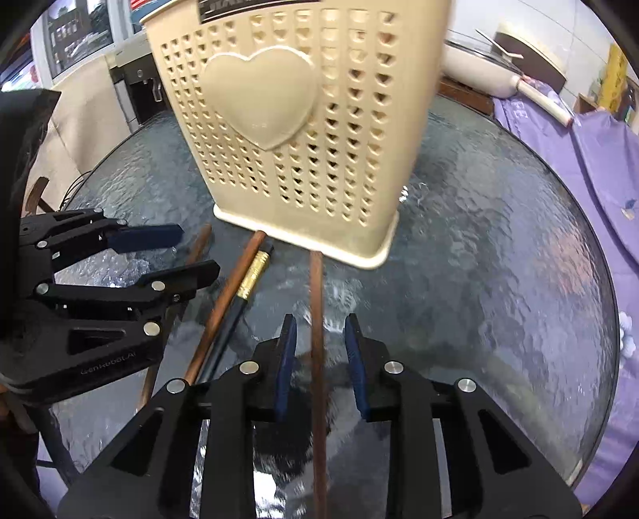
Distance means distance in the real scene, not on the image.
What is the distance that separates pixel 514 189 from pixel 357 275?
23.1cm

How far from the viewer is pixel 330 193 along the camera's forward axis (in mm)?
116

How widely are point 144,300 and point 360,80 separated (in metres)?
0.119

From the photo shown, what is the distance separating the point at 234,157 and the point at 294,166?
0.132ft

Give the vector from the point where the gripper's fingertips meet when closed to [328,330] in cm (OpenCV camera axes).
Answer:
(0.4, 0.4, 0.2)

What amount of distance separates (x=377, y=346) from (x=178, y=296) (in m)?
0.097

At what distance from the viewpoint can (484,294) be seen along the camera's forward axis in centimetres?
14.0

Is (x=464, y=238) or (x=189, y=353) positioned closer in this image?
(x=189, y=353)

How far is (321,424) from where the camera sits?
0.336 ft

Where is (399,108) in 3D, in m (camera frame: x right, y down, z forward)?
(0.027, -0.050, 0.068)

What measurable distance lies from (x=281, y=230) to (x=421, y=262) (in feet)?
0.317

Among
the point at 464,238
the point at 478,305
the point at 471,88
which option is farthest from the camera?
the point at 471,88

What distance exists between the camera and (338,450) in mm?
94

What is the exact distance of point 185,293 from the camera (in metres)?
0.112

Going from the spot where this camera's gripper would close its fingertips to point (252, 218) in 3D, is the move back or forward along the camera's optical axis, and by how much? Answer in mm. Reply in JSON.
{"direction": "forward", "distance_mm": 37}

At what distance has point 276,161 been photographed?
11.1 centimetres

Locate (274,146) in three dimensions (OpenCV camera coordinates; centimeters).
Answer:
(-2.1, -5.1, 10.3)

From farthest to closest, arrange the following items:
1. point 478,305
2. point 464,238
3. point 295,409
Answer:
1. point 464,238
2. point 478,305
3. point 295,409

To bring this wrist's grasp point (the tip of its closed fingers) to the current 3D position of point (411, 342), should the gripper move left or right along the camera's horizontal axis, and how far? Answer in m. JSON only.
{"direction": "right", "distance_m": 0.051}

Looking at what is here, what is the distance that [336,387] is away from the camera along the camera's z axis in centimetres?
11.4

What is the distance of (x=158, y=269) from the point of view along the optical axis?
0.154 metres

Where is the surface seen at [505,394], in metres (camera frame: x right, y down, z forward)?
(0.115, 0.085, 0.101)

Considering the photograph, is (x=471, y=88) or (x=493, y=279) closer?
(x=493, y=279)

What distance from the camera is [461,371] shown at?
0.373 ft

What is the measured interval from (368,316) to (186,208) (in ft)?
0.562

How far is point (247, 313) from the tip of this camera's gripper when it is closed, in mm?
44
